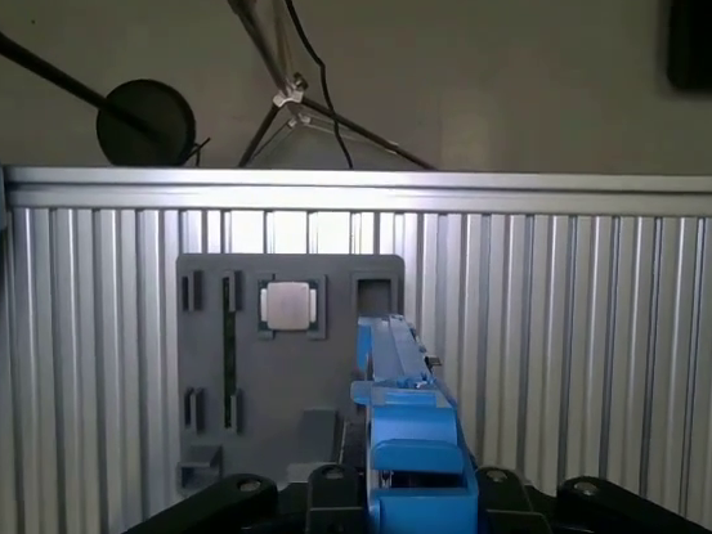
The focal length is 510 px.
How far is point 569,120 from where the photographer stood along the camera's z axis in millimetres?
1273

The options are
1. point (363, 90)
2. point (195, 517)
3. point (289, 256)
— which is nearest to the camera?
point (195, 517)

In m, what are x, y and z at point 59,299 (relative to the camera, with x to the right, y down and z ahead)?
(-0.272, 0.029, 0.462)

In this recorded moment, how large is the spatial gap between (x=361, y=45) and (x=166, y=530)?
4.277 ft

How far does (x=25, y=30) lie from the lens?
1.233m

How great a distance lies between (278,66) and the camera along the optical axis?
79.3cm

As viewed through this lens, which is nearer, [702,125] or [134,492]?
[134,492]

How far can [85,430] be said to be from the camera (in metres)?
0.461

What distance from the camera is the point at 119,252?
463mm

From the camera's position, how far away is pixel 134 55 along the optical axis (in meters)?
1.237

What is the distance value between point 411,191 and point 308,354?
0.576 feet

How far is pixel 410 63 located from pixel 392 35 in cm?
8.1

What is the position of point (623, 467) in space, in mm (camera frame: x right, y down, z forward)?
(255, 191, 477)

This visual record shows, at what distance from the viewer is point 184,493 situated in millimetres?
431

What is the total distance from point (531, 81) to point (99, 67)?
3.461 ft

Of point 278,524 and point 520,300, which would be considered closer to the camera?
point 278,524

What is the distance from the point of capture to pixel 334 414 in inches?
17.76

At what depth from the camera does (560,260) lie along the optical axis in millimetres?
475

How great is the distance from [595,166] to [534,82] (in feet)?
0.843

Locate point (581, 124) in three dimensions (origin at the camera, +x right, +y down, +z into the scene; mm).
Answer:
(560, -356, 1274)

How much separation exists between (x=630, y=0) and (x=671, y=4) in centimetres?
10.2

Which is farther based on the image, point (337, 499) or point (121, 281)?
point (121, 281)

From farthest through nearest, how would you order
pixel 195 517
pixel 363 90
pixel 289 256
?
1. pixel 363 90
2. pixel 289 256
3. pixel 195 517
